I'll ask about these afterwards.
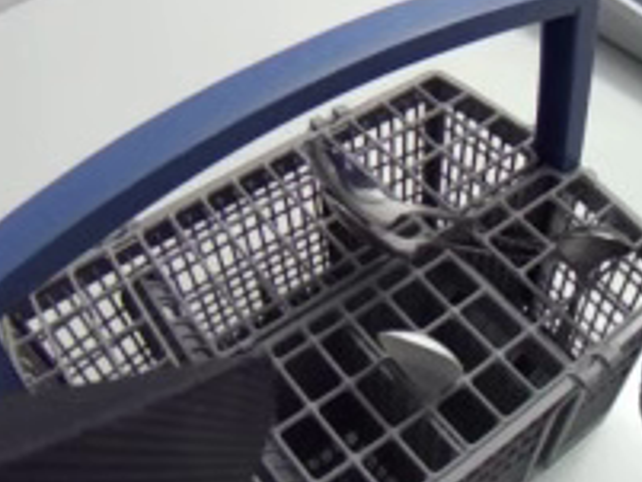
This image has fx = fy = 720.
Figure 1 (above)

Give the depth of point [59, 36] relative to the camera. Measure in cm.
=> 57.1
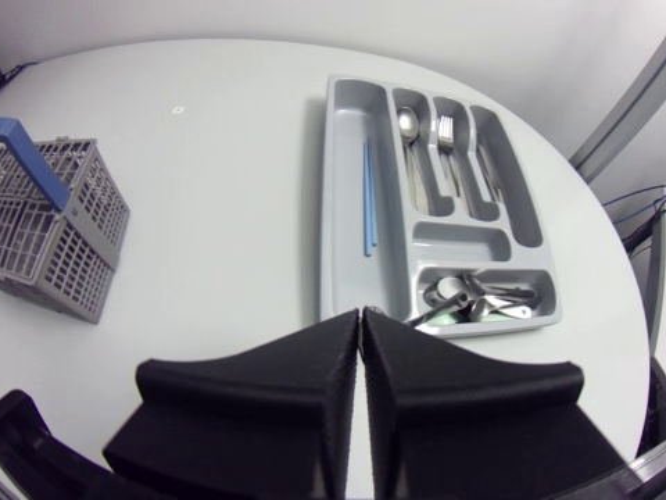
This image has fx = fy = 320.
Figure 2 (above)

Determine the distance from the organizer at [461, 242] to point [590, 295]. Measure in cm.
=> 25.0
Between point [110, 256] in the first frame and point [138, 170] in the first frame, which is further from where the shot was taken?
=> point [110, 256] in the first frame
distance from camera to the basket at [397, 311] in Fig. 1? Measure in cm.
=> 23.6
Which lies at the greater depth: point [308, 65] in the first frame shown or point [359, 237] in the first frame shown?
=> point [359, 237] in the first frame shown
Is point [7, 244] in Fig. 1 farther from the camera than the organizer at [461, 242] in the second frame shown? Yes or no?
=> no
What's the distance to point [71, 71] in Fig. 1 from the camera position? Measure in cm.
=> 53.6
